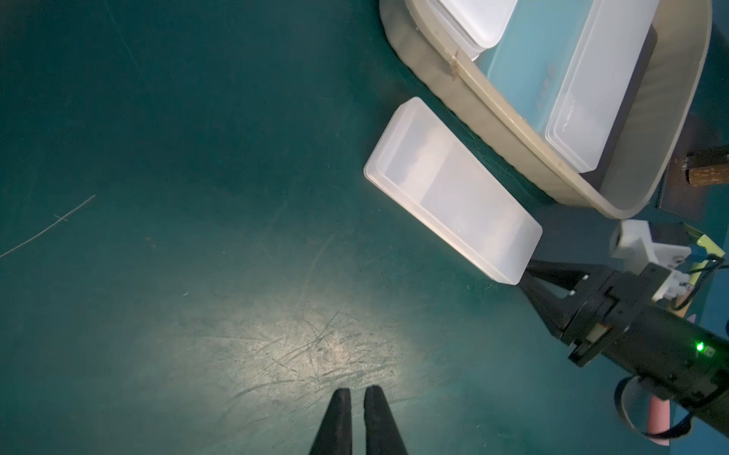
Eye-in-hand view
Looking at this photo, what's the depth of the frosted white pencil case at pixel (453,189) in metres? Answer: 0.229
Depth reading at the storage box at pixel (474,106) in metres? Answer: 0.206
Depth comparison between the surface at (400,385) and the surface at (207,268): which is farther? Answer: surface at (400,385)
Which is further into the scene, the surface at (581,92) or the surface at (224,321)? Answer: surface at (581,92)
Depth to the surface at (151,267), please. [metres] Answer: 0.170
The surface at (158,332) is less than 0.08 metres from camera, true? Write 1 for yes and 0 for no. Answer: 0
what is distance of the surface at (110,440) to the camera
[metres] Answer: 0.174
